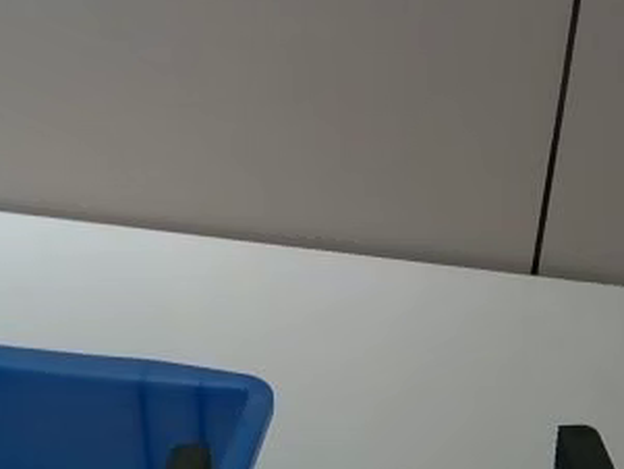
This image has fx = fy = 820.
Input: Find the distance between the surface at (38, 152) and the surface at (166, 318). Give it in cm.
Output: around 18.4cm
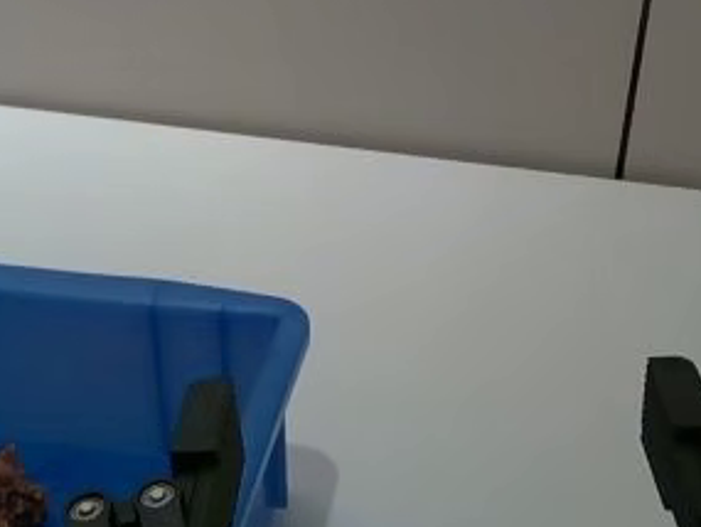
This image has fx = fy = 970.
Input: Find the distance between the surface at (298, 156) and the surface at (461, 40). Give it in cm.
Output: around 11.4cm
